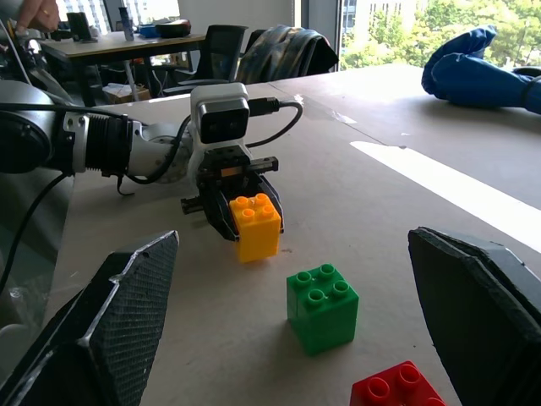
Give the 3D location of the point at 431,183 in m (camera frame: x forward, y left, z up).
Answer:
(0.355, -0.177, 0.024)

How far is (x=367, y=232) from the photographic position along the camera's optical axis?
291 millimetres

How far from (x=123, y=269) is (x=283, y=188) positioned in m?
0.299

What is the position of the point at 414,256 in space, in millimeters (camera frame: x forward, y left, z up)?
(95, -42, -14)

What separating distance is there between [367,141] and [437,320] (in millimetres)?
405

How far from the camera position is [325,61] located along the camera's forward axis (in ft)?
3.466

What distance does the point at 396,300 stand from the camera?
22.7 cm

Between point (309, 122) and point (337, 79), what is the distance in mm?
322

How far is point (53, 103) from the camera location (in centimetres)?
31.3

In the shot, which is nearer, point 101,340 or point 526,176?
point 101,340

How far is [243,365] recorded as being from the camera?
0.195 meters

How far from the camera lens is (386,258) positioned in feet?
0.859

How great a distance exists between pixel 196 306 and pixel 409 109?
0.504 metres

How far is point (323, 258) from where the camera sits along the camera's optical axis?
267 mm

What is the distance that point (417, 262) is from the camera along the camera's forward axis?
94mm

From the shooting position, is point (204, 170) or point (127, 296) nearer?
point (127, 296)

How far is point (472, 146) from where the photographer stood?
425 millimetres

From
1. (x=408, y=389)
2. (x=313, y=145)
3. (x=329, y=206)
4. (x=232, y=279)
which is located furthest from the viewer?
(x=313, y=145)

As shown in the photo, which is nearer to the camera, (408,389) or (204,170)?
(408,389)

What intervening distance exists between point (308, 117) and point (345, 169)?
20.4 cm

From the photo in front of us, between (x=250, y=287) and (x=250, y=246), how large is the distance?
1.16 inches

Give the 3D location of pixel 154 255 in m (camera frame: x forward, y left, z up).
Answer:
(0.082, 0.027, -0.012)

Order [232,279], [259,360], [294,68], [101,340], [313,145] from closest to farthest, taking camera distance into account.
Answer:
1. [101,340]
2. [259,360]
3. [232,279]
4. [313,145]
5. [294,68]
